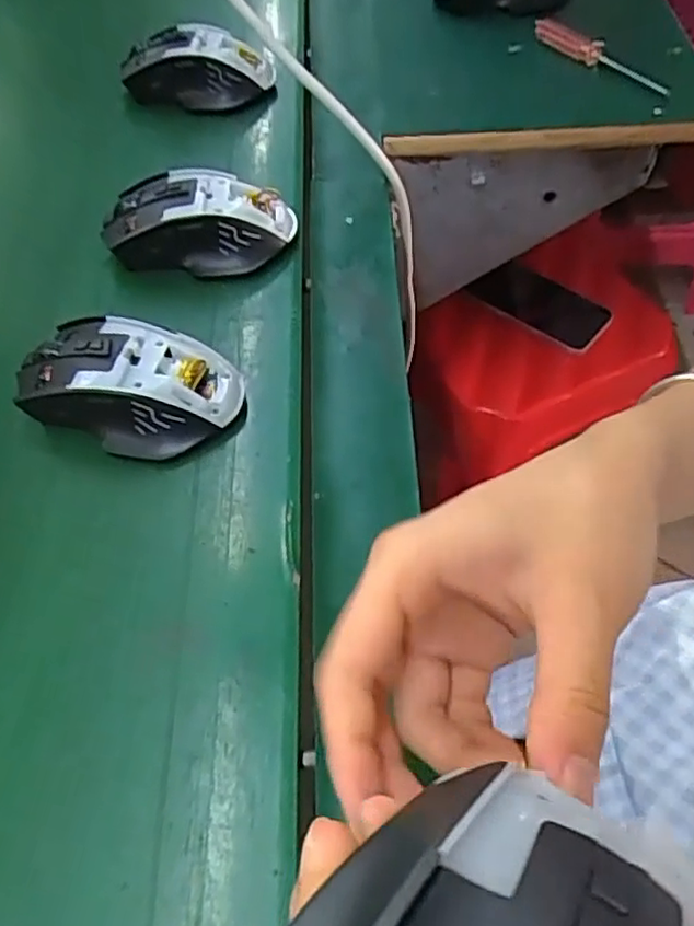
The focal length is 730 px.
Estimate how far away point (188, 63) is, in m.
0.52
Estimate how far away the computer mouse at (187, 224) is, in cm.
44.2
